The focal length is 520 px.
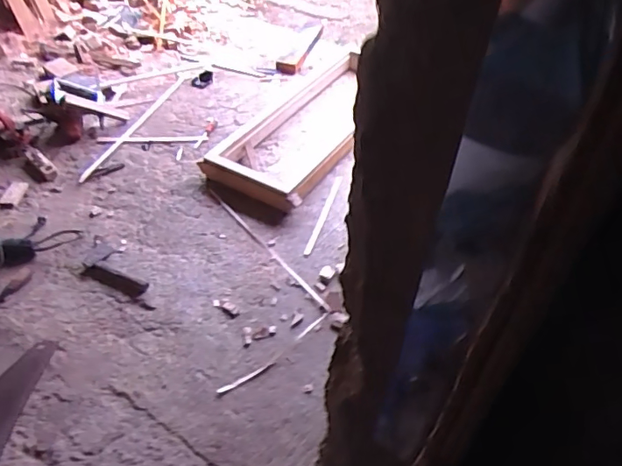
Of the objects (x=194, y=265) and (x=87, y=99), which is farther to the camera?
(x=87, y=99)

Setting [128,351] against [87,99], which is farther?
[87,99]

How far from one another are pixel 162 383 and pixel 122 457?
232 mm

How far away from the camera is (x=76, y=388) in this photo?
1543 mm

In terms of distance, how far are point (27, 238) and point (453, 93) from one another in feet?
6.637

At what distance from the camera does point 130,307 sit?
1762 millimetres

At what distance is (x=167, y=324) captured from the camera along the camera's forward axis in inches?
67.76

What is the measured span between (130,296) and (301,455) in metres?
0.800

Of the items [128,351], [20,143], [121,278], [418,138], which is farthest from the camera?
[20,143]

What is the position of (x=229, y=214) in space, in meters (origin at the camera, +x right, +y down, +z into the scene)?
(-0.336, -0.077, 2.114)

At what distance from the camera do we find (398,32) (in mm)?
241

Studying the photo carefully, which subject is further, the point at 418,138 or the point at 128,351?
the point at 128,351

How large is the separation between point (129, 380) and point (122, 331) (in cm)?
19.3

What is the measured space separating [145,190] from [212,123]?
0.537 metres

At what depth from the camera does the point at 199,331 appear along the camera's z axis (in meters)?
1.710

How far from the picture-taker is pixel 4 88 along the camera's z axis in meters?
2.488

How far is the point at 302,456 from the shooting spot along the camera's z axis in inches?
56.29

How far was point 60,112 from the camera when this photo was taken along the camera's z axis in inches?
92.49

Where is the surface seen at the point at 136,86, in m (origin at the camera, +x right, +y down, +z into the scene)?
(-0.920, -0.773, 2.715)

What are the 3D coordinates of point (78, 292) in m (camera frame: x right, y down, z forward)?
(-0.806, 0.205, 1.787)

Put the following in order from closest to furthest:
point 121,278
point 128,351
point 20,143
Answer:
point 128,351 < point 121,278 < point 20,143

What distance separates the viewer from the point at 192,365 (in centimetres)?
162.0

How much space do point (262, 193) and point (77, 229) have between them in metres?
0.731
